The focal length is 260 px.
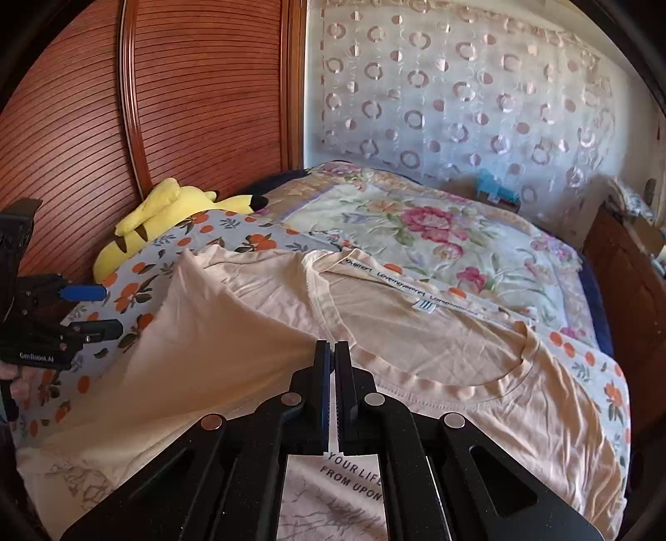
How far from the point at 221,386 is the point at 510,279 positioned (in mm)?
829

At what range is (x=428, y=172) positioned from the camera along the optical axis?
168.6 cm

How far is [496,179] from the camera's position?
1.443 metres

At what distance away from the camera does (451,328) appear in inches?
8.16

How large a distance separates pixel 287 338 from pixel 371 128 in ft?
6.438

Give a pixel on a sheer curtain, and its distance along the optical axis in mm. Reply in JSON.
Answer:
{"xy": [457, 95], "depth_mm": 1220}

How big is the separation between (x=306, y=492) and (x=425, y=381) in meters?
0.115

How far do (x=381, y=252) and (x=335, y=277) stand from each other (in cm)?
51.2

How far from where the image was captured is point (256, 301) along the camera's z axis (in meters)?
0.224

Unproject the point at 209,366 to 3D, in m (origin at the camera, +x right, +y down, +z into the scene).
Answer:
(-0.084, 0.057, 0.158)

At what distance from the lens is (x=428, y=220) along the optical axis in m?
0.899

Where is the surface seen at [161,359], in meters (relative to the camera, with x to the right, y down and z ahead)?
(-0.130, 0.058, 0.161)

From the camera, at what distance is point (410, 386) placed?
171mm

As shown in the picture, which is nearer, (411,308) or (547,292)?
(411,308)

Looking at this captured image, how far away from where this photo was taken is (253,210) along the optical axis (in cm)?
68.4

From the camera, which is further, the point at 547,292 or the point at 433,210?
the point at 433,210

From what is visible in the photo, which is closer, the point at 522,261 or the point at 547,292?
the point at 547,292

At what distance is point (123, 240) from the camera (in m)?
0.442
